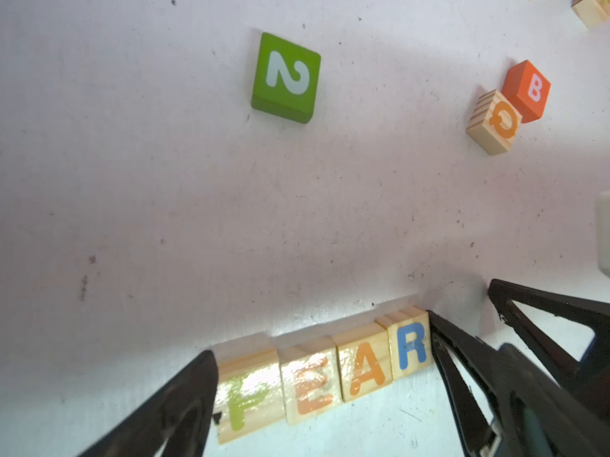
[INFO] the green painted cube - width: 2.9cm
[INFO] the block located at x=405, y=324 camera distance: 15.4cm
